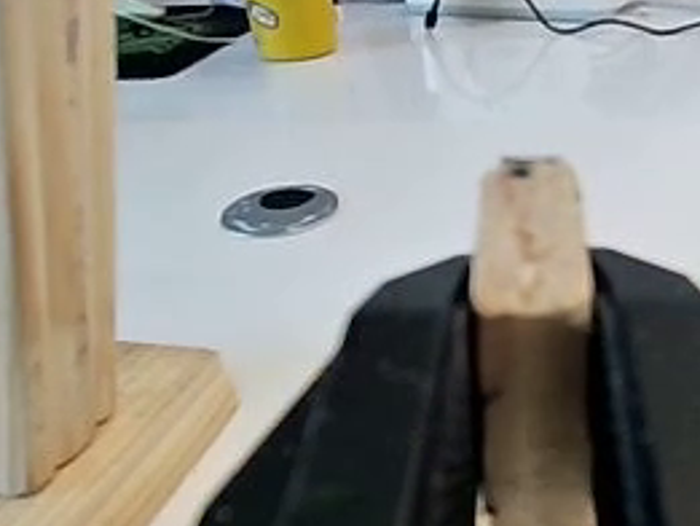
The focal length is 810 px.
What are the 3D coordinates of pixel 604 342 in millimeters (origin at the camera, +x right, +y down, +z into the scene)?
(24, 7, 73)

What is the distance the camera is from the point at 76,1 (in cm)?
19.1

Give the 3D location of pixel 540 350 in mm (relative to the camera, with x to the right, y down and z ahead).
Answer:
(19, 9, 80)

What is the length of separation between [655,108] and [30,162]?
1.146 ft

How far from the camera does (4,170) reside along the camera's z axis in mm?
192

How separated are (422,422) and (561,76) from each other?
0.480m

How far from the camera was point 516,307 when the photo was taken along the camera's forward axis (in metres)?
0.079

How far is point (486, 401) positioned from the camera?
8.3 centimetres

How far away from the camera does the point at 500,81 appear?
0.515 metres

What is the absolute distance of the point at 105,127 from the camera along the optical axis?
20.9 centimetres

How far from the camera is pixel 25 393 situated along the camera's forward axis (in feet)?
0.701

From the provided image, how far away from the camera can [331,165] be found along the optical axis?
1.398ft

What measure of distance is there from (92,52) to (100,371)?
0.270ft

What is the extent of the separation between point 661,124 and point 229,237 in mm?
229

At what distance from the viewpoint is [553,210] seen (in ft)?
0.310

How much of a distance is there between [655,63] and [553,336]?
48.5 centimetres

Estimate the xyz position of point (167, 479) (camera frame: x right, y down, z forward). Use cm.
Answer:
(-4.7, 5.8, 23.2)
